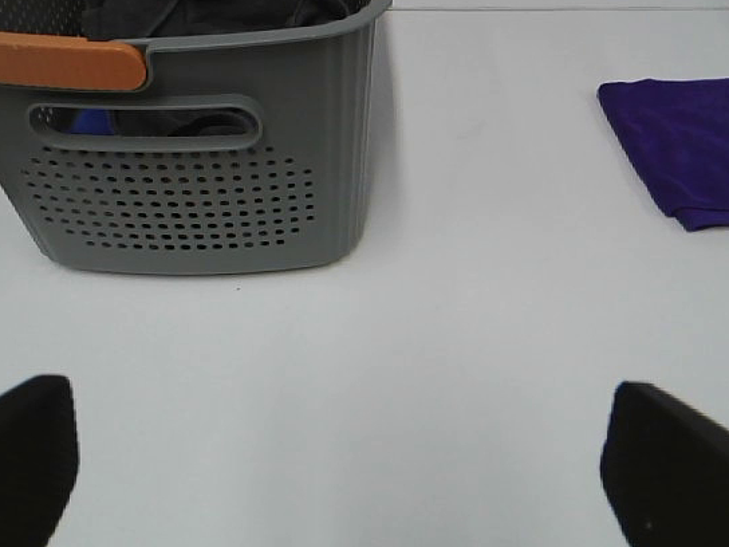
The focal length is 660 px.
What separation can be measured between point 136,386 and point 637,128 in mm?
412

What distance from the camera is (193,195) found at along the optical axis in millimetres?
383

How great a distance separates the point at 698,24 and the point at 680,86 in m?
0.119

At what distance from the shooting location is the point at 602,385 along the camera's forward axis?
1.300 ft

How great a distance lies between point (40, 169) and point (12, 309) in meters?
0.121

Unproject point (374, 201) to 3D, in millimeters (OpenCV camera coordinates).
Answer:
(8, -54, 494)

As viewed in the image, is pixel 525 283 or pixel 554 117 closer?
pixel 525 283

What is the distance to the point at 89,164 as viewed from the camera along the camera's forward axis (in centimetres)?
36.5

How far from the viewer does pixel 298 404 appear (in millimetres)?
394

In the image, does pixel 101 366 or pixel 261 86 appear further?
pixel 101 366

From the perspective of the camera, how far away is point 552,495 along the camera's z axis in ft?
1.173

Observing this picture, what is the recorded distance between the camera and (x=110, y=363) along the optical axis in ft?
1.358

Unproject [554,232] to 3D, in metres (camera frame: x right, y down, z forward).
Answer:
(0.133, -0.029, 0.469)

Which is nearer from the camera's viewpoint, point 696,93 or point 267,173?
point 267,173

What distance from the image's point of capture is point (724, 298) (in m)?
0.432

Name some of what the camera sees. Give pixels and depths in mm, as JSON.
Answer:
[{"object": "orange handle", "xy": [36, 59], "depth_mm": 300}]

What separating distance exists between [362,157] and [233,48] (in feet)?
0.358

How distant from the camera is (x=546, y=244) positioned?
46.4 cm
